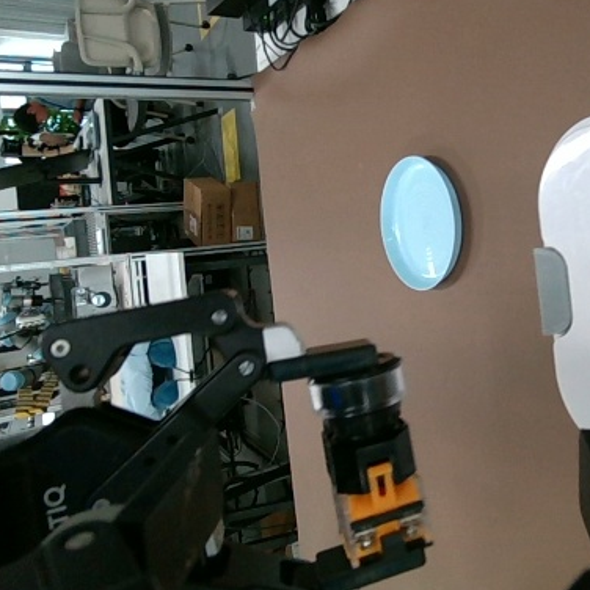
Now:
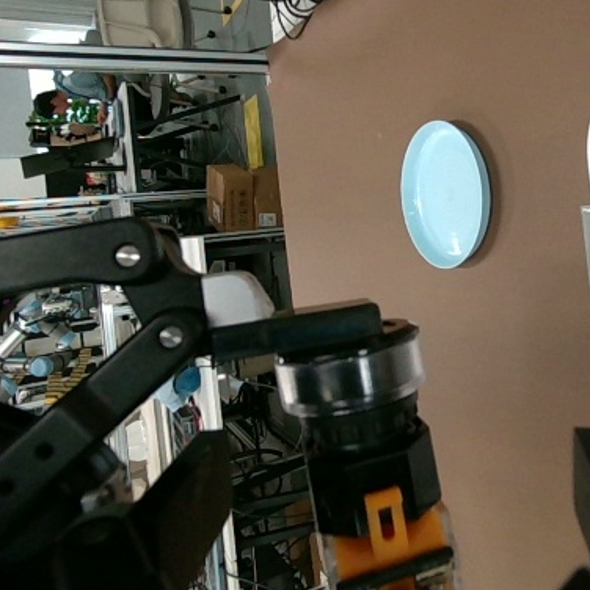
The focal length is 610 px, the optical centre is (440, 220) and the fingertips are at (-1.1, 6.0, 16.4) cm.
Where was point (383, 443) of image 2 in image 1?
[379, 435]
